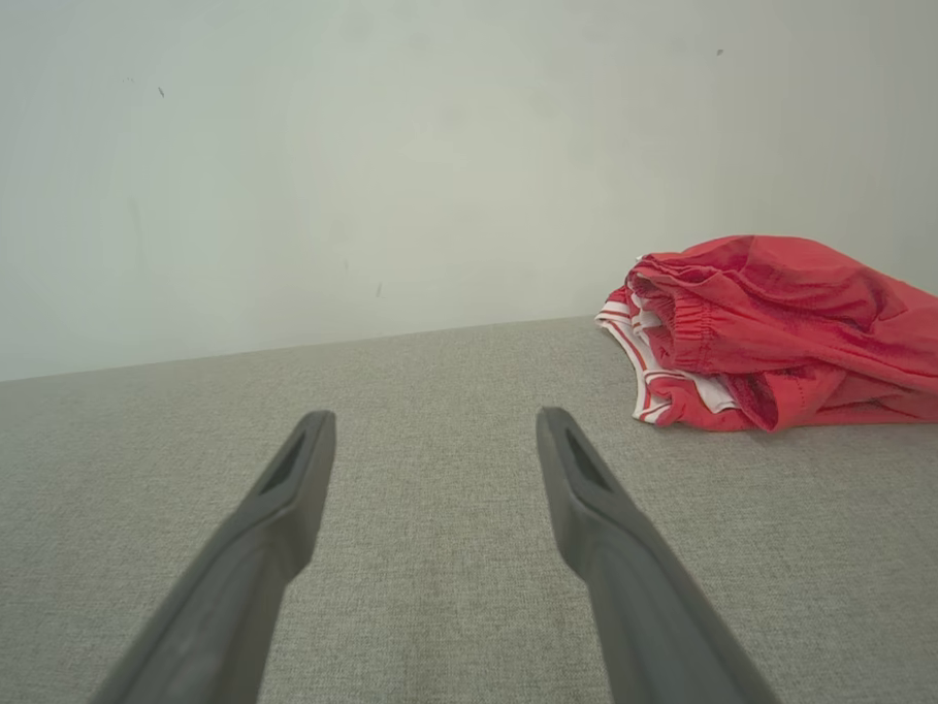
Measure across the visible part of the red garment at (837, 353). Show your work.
Physical size ≈ 9.3 cm
Edge pixels: (833, 251), (840, 423)
Size in pixels = sqrt((840 - 833)^2 + (423 - 251)^2) = 172 px
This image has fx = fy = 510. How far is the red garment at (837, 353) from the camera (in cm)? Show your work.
Depth = focal length * physical size / size in pixels = 510 * 9.3 / 172 = 27.6 cm
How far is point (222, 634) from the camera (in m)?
0.063
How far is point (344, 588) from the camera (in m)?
0.222
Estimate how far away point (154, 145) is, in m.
0.552
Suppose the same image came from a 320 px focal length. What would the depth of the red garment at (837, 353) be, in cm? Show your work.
Depth = focal length * physical size / size in pixels = 320 * 9.3 / 172 = 17.3 cm
